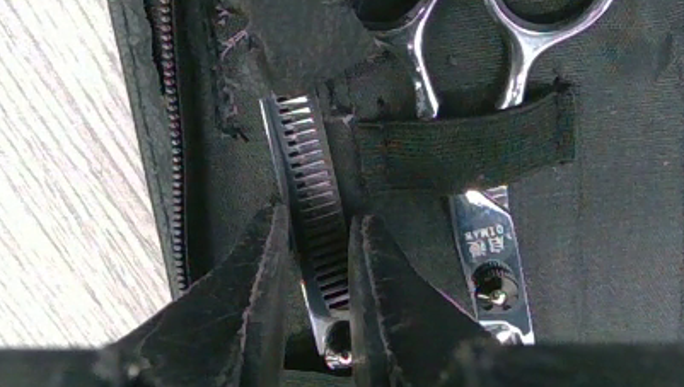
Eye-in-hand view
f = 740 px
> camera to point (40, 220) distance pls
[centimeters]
15.5 centimeters
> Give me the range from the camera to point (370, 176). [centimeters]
14.6 centimeters
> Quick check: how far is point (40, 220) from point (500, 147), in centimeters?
9.6 centimeters
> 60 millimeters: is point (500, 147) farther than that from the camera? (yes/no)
yes
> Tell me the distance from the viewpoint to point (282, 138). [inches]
5.4 inches
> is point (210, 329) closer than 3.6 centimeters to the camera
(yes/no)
no
